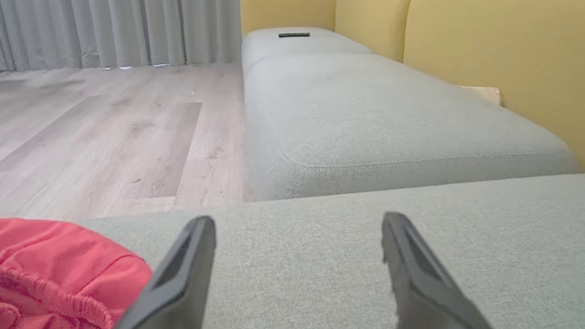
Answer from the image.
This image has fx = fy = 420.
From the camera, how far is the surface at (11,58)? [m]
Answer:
roughly 3.620 m
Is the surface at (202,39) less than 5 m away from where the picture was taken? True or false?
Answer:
true
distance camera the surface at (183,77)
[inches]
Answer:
roughly 128.5 in
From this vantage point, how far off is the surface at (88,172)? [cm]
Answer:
roughly 155.8 cm
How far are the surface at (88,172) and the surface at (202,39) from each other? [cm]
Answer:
roughly 249.6 cm
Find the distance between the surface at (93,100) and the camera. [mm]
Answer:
roughly 2602 mm
